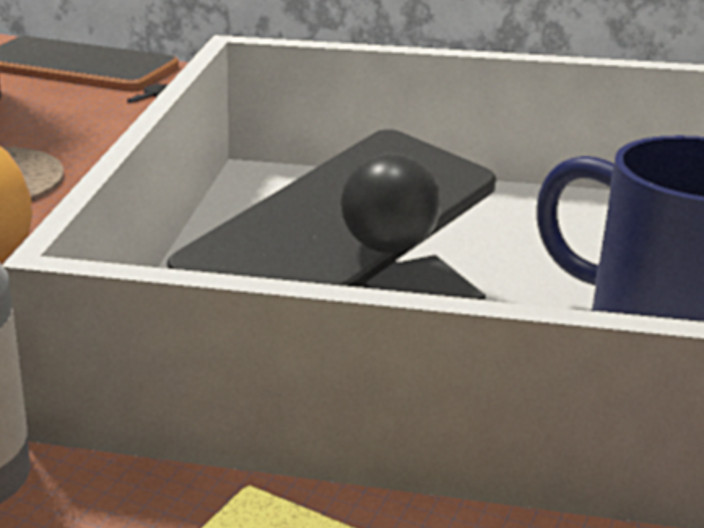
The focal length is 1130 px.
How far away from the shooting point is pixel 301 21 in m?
1.19

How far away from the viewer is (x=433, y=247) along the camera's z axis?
1.893 ft

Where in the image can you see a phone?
[83, 64]

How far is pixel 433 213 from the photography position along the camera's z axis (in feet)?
1.46

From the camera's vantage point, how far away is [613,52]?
1.08 metres

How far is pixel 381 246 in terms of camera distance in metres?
0.45

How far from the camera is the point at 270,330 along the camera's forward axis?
0.38 m

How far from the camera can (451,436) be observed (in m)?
0.39

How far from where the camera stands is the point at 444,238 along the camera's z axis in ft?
1.93
